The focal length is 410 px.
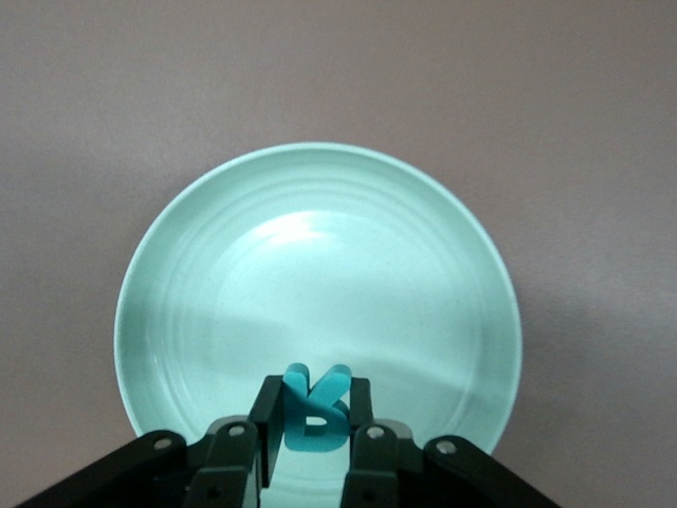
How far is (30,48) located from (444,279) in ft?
0.849

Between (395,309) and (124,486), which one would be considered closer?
(124,486)

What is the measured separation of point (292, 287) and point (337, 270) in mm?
26

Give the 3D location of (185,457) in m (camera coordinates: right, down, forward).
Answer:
(-0.044, 0.056, 0.114)

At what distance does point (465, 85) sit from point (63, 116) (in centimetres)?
22.1

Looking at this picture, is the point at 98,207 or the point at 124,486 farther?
the point at 98,207

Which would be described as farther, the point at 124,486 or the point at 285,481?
the point at 285,481

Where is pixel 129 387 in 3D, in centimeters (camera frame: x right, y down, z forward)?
(-10.7, 6.5, 20.5)

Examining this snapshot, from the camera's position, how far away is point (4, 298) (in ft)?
0.757

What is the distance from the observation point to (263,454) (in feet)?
0.418

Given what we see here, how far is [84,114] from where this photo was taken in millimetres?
225

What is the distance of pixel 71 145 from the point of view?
22.6cm

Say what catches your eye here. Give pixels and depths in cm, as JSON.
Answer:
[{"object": "round mint-green plate", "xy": [317, 265], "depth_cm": 22.1}]

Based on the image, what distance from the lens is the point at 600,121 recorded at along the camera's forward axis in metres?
0.217

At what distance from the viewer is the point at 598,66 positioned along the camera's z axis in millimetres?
216

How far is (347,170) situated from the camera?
0.679 ft

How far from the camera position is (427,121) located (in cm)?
22.0

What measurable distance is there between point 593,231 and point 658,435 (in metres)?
0.118
